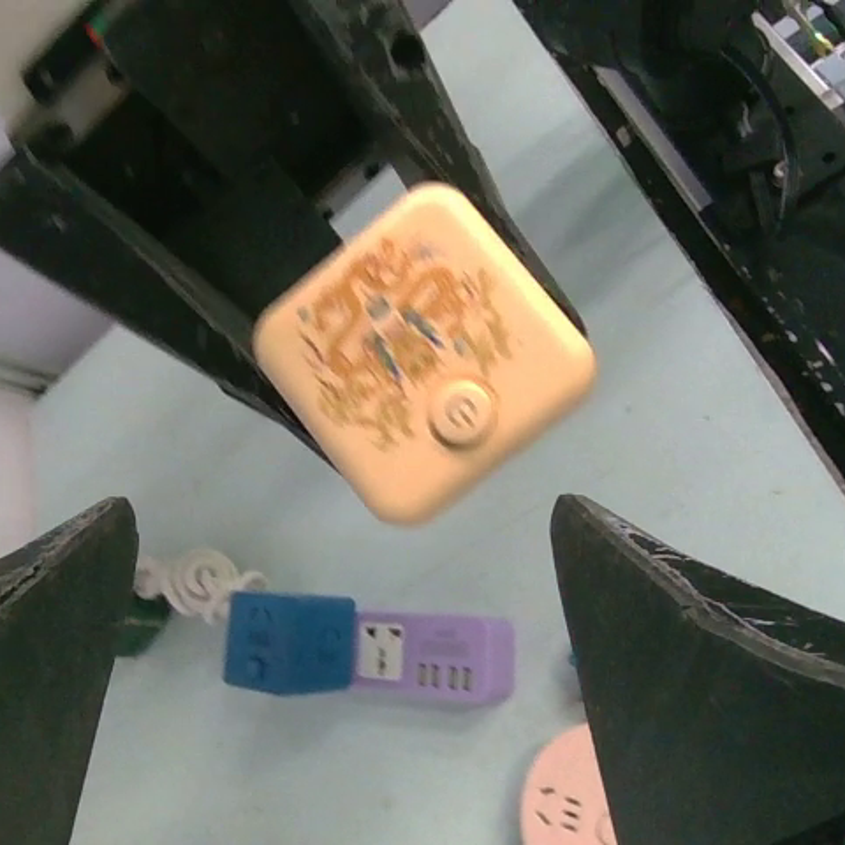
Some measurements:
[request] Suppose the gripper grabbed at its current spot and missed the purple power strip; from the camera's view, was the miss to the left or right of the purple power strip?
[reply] Left.
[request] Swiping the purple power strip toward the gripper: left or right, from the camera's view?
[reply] Left.
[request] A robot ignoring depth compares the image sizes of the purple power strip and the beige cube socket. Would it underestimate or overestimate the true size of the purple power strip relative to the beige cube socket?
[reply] Underestimate.
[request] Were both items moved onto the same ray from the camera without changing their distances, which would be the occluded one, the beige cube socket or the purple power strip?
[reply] The purple power strip.
